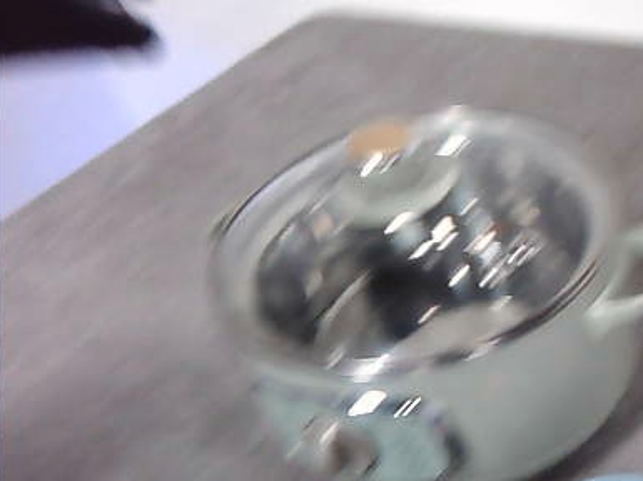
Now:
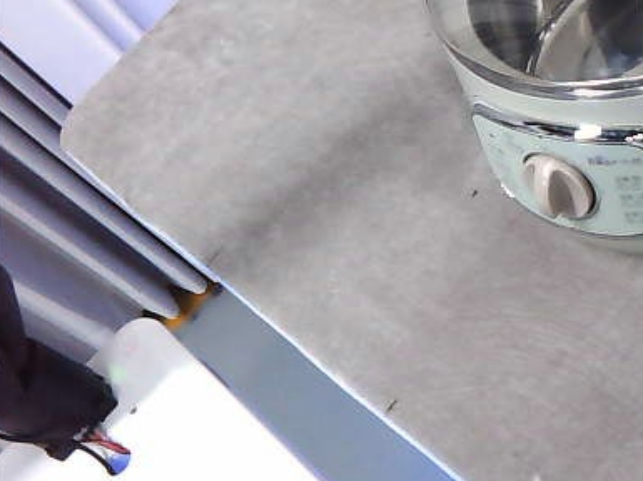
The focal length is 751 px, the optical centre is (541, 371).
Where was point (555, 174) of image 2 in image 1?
[340, 436]
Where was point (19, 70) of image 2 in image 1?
out of view
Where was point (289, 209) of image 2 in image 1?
[53, 470]
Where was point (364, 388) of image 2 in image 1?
out of view
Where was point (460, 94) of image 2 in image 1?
[246, 356]
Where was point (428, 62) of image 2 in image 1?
[211, 328]
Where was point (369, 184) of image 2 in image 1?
[147, 442]
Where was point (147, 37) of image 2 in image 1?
out of view
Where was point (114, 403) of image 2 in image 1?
out of view
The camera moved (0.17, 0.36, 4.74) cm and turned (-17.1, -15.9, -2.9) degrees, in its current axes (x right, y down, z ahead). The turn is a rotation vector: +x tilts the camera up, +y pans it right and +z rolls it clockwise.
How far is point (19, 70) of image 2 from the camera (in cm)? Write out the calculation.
In image 1: out of view, so can't triangulate
Depth by eye ≈ 124.9 cm
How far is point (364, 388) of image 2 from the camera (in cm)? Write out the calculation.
In image 1: out of view, so can't triangulate
Depth by eye ≈ 46.2 cm
